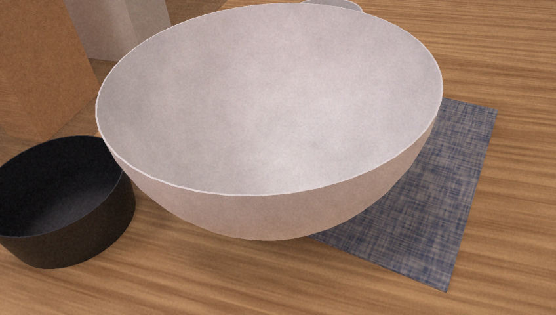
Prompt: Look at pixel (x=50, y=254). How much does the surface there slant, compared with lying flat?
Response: 84 deg

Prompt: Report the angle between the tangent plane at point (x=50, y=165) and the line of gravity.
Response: 6 deg

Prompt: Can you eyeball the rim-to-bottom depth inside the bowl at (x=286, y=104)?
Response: 12 cm

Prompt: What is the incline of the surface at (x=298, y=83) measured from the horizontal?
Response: 56 deg

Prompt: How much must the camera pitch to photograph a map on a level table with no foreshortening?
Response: 47 deg

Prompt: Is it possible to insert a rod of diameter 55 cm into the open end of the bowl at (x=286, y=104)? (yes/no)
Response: no

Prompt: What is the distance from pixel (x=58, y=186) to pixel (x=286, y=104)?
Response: 25 cm

